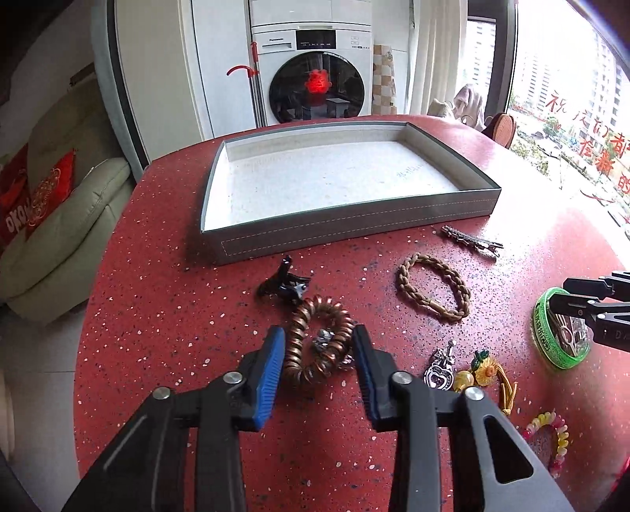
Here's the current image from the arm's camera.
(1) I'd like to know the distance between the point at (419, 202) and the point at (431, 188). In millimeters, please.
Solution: Around 85 mm, point to point.
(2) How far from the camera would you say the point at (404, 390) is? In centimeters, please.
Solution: The point at (404, 390) sits about 6.9 cm away.
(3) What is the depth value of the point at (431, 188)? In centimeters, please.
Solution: I'd say 24.4 cm.
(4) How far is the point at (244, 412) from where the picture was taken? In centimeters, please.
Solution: Its depth is about 6.2 cm.
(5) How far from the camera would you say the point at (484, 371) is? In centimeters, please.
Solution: The point at (484, 371) sits about 11.2 cm away.
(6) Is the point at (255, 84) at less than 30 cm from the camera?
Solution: no
